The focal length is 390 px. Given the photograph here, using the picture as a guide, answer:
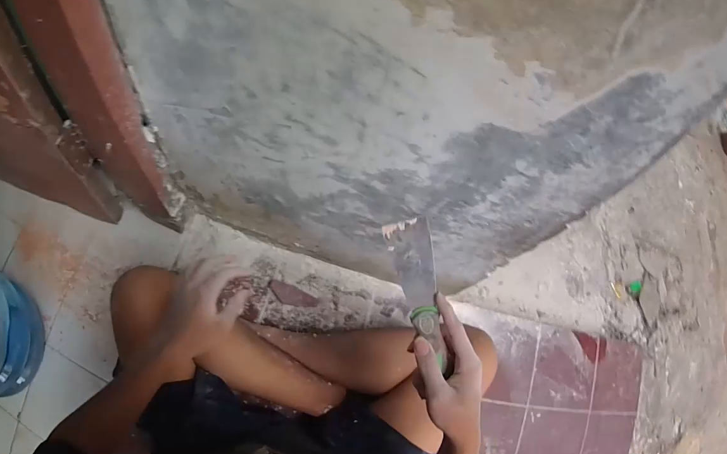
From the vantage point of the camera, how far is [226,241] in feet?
2.513

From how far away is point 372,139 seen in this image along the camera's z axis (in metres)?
0.390

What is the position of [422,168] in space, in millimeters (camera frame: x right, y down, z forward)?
(64, -62, 414)

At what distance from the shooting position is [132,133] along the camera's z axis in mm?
433

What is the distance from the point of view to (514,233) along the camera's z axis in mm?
478

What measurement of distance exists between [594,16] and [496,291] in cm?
74.8

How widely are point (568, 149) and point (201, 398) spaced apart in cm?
56.4

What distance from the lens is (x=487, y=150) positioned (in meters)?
0.357

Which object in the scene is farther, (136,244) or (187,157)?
(136,244)

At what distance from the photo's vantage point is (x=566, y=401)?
30.04 inches

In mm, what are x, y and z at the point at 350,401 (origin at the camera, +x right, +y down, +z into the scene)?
(-17, 299, 618)

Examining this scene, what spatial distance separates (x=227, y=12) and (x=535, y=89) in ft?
0.872

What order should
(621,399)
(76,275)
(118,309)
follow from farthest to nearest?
(621,399), (76,275), (118,309)

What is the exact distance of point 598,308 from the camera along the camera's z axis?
901 millimetres

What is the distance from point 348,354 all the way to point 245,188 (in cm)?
31.6

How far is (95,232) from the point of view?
69.0 centimetres

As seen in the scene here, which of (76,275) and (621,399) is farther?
(621,399)

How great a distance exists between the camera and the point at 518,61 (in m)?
0.255

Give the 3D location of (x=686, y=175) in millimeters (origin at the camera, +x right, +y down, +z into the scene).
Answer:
(1373, -168, 1209)

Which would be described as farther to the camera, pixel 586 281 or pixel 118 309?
pixel 586 281

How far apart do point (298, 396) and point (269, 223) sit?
306mm

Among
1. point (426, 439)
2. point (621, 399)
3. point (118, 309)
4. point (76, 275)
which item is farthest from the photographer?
point (621, 399)

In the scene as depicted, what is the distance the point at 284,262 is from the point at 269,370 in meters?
0.258
